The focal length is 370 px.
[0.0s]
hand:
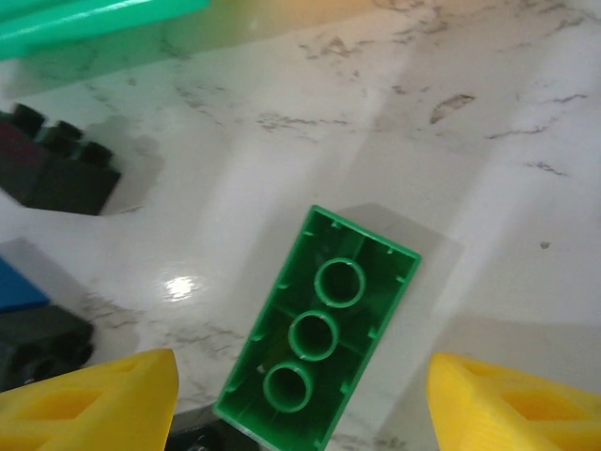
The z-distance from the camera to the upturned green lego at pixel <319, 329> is one hundred twelve millimetres.
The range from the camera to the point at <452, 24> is one hundred seventeen millimetres.
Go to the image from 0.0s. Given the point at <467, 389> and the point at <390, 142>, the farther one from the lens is the point at <390, 142>.
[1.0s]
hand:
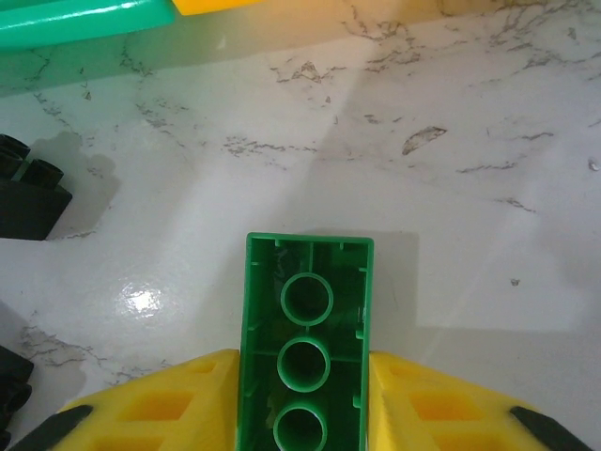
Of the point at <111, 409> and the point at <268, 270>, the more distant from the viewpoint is the point at <268, 270>.
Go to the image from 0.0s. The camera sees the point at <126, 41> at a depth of one hundred forty-three millimetres.
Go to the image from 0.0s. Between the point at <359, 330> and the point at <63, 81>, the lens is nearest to the point at <359, 330>.
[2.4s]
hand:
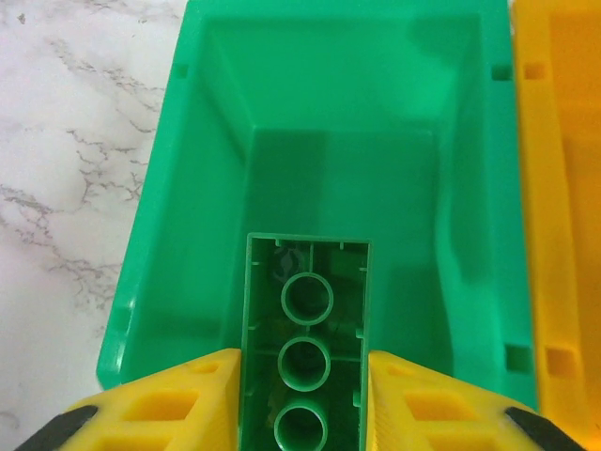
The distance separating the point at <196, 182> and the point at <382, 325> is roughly one hundred six millimetres.
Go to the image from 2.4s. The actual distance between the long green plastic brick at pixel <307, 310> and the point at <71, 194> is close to one hundred eighty-eight millimetres.
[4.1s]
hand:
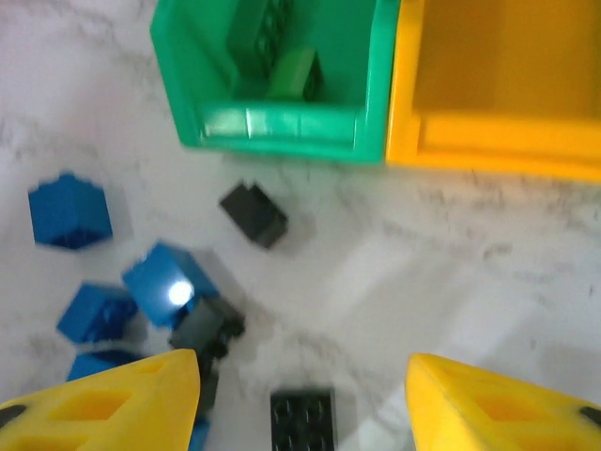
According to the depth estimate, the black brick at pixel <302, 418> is one hundred eighty-three millimetres from the camera.
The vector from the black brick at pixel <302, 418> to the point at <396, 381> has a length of fifty-four millimetres.
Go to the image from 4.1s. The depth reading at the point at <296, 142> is two hundred four millimetres.
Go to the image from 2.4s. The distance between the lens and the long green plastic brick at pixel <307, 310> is ninety-seven millimetres.
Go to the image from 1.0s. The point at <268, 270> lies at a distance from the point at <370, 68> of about seventy-two millimetres.
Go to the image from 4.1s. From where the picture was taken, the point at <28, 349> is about two hundred forty-six millimetres away.
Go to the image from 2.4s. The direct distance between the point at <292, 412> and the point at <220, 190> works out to one hundred one millimetres.
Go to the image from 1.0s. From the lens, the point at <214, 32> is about one hundred twenty-six millimetres away.
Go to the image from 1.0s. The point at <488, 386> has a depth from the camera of one hundred five millimetres.
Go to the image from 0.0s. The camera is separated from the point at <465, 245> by one hundred twelve millimetres.
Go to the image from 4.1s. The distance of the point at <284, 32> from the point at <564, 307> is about two hundred thirty-seven millimetres.
